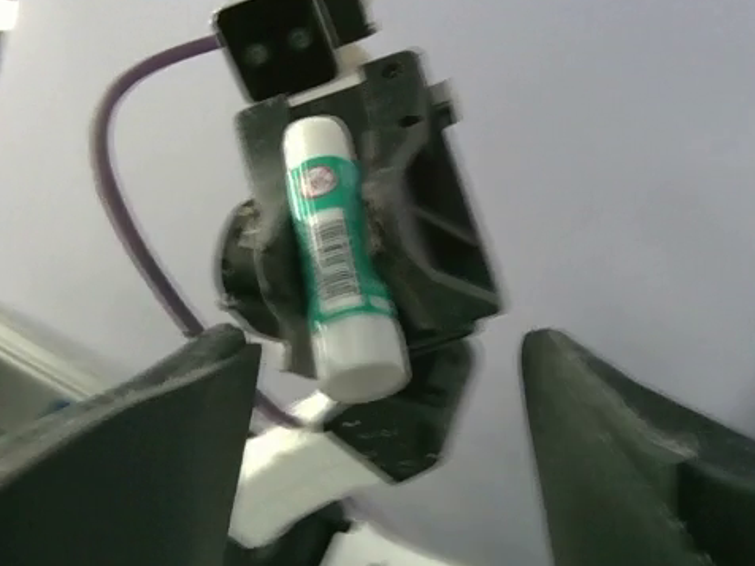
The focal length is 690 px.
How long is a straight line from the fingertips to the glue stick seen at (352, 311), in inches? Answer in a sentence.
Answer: That's about 0.4 inches.
